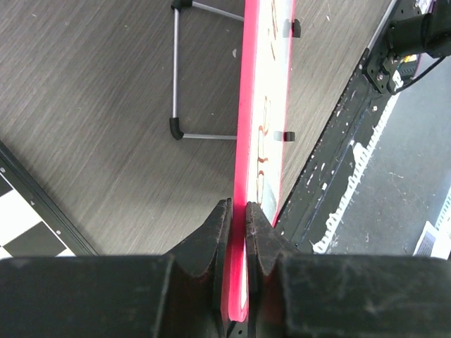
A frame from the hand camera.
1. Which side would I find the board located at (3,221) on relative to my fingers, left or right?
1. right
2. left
2
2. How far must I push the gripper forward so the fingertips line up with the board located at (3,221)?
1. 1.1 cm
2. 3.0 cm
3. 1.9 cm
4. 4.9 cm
4
